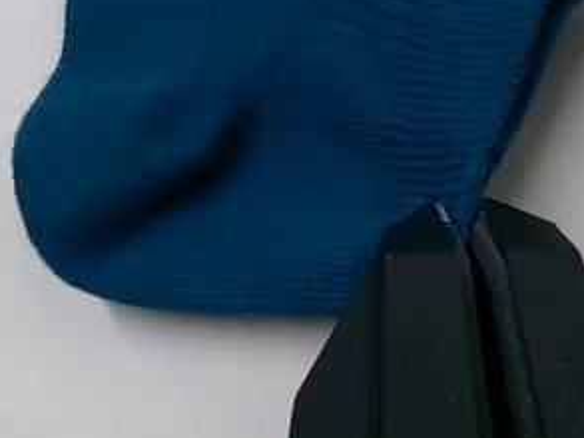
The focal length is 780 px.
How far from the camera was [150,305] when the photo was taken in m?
0.12

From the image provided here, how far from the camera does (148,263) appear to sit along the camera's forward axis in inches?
4.64

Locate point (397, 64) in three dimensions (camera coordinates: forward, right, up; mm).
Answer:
(114, 16, 23)

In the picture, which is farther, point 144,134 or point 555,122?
point 144,134

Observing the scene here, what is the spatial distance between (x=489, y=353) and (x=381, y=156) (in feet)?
0.15

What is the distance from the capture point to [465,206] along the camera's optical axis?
0.326ft

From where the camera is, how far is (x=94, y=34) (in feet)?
0.46

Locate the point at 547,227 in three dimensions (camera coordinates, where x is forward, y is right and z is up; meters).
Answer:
(0.085, 0.029, -0.001)

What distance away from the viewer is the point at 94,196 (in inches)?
4.82

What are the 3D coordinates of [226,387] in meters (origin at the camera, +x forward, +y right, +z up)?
(0.108, -0.008, -0.022)

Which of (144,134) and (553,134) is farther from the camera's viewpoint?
(144,134)

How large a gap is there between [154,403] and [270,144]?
4.0 cm

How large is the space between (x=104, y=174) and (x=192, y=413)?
39 mm

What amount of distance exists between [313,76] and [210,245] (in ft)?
0.10

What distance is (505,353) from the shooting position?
0.07m

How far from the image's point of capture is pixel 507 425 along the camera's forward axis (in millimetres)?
62

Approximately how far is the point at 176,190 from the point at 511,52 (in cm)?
5.4

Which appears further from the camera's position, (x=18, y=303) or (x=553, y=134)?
(x=18, y=303)

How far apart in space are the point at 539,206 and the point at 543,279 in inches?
1.14

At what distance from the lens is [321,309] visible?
0.10 metres

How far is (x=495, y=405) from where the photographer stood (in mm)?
65
